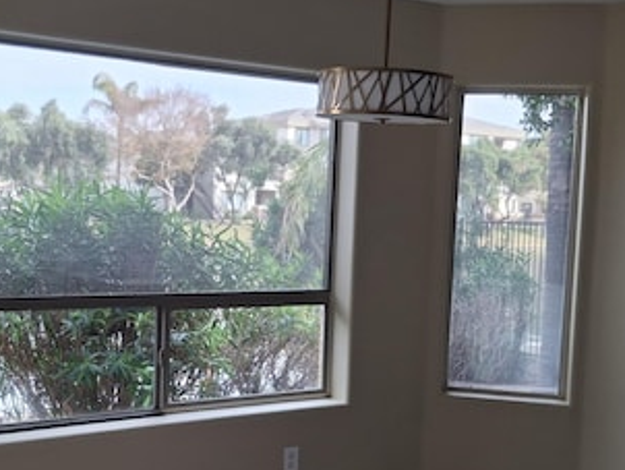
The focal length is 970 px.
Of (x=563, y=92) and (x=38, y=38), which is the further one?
(x=563, y=92)

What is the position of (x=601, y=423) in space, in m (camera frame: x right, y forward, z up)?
(1.34, 4.65, -0.88)

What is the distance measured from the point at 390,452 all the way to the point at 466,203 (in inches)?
49.6

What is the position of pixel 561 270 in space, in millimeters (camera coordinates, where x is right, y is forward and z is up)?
(1179, 4773, -174)

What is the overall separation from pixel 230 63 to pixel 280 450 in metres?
1.71

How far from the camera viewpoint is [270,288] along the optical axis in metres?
4.43

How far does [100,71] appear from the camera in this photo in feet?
12.7

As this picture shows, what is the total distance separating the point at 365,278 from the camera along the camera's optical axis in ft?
15.1

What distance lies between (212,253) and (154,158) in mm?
491

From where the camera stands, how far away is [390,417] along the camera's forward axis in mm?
4723

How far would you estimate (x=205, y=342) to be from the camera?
13.8 feet

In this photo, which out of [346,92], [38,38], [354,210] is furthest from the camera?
[354,210]

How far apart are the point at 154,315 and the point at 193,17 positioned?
1229 mm

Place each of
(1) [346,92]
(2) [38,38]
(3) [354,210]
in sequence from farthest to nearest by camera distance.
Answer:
1. (3) [354,210]
2. (2) [38,38]
3. (1) [346,92]

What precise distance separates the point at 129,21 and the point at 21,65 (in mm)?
456

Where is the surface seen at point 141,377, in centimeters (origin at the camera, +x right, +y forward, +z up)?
(-71, 401, -60)

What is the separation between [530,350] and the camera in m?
4.82

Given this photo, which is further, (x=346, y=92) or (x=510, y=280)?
(x=510, y=280)

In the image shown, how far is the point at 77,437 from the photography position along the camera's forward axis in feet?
12.1

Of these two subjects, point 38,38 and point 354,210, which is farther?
point 354,210

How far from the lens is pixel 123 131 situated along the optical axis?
3.94 m

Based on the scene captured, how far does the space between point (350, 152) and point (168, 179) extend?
93 centimetres

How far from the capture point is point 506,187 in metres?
4.81
